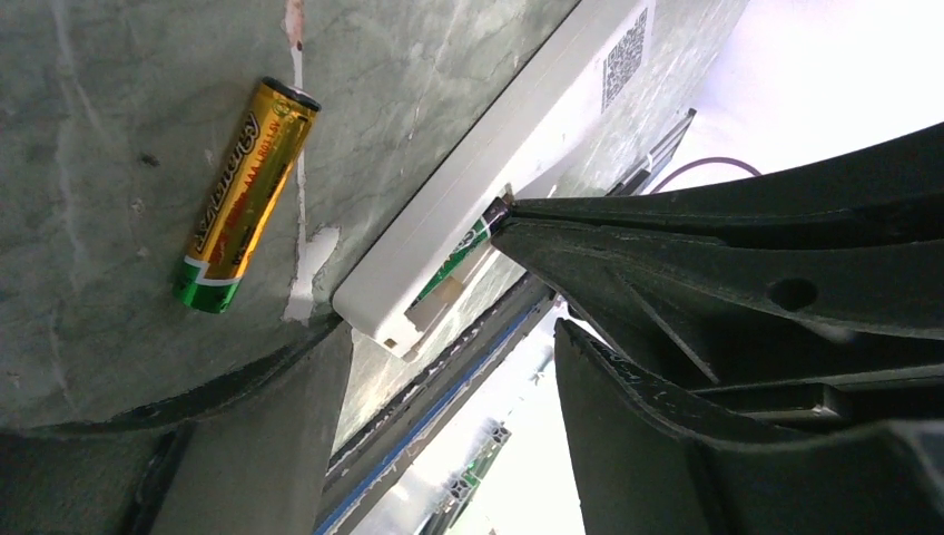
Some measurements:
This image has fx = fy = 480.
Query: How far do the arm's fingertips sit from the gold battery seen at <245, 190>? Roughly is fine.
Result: It's 8 cm.
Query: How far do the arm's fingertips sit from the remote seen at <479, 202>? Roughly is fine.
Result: It's 4 cm.
